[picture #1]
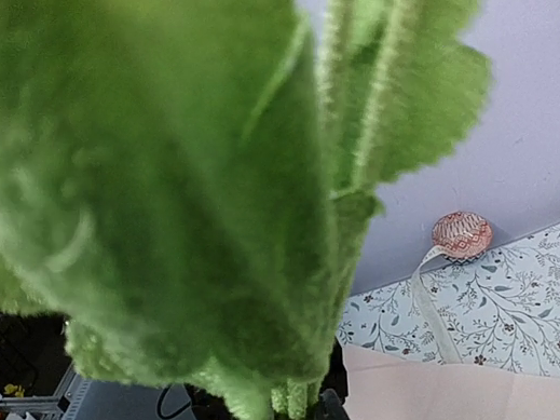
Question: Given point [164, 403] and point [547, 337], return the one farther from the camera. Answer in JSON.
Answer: {"result": "point [164, 403]"}

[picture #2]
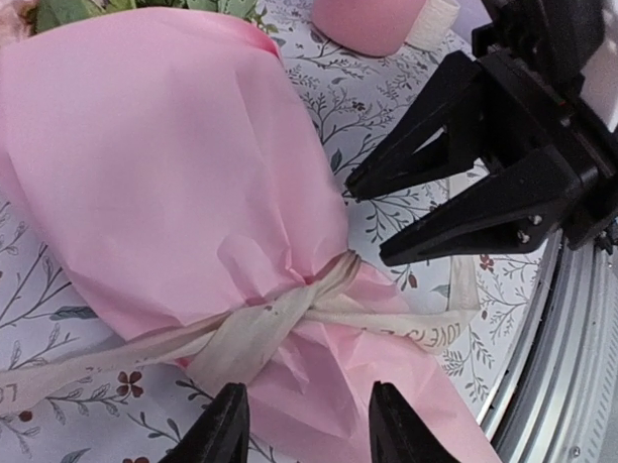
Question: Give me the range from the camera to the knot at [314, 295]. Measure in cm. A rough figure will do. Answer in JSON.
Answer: {"result_cm": 13}

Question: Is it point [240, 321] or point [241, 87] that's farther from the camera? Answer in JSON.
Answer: {"result": "point [241, 87]"}

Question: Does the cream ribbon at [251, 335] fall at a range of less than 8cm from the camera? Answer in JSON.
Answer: {"result": false}

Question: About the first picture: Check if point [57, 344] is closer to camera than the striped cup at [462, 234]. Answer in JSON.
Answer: {"result": false}

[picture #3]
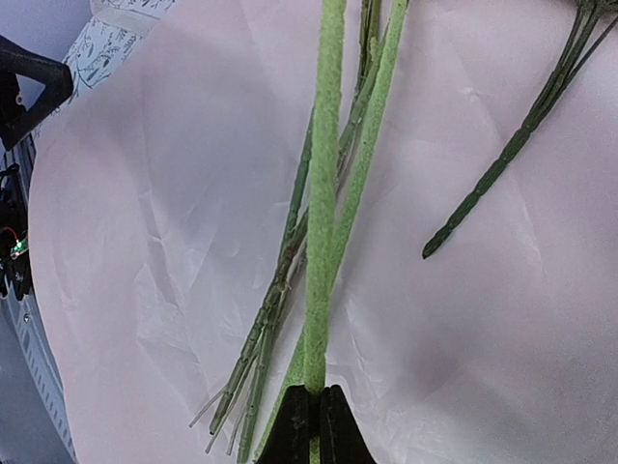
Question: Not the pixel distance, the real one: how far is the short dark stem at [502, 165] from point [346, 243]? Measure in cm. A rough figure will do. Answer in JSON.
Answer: {"result_cm": 8}

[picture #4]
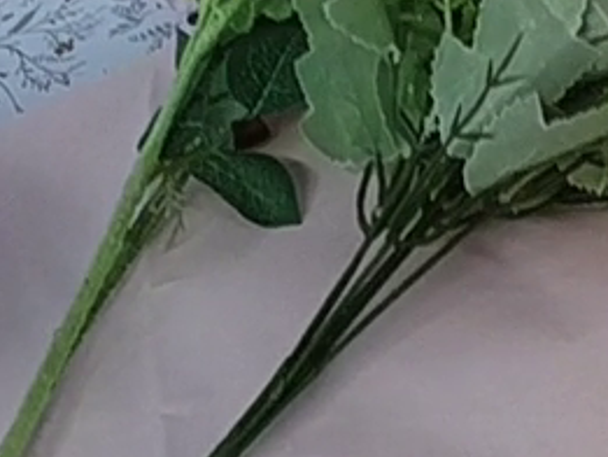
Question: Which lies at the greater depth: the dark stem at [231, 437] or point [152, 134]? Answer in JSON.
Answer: {"result": "point [152, 134]"}

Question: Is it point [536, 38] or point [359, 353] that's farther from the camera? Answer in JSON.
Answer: {"result": "point [359, 353]"}

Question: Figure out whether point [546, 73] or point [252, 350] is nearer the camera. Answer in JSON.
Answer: {"result": "point [546, 73]"}

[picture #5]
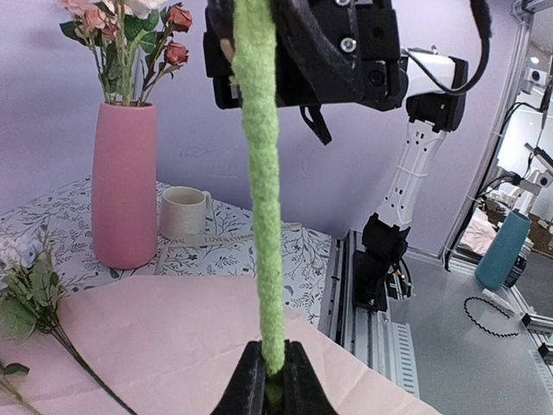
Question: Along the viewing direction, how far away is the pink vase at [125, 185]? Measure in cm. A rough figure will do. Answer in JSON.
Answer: {"result_cm": 40}

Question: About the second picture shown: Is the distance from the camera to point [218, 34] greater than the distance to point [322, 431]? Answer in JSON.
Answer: {"result": true}

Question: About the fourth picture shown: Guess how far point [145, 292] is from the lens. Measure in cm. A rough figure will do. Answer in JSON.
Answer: {"result_cm": 28}

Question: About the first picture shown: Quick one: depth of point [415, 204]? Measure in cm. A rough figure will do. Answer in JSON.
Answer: {"result_cm": 67}

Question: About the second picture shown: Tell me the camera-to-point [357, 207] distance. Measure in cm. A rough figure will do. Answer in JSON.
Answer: {"result_cm": 25}

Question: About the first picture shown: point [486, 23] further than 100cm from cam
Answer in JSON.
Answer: {"result": false}

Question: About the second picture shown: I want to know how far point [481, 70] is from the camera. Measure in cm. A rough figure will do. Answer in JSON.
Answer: {"result_cm": 12}

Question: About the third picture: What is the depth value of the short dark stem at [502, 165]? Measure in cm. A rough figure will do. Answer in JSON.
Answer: {"result_cm": 12}

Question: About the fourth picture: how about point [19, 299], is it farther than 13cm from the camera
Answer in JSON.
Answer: {"result": true}

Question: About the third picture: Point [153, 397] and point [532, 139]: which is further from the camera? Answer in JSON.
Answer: {"result": "point [153, 397]"}

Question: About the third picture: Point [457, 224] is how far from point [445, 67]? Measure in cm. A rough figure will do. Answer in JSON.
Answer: {"result_cm": 8}

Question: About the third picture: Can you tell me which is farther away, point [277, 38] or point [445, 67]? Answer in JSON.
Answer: {"result": "point [277, 38]"}

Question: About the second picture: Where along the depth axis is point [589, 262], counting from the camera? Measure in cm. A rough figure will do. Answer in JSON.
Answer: {"result_cm": 33}

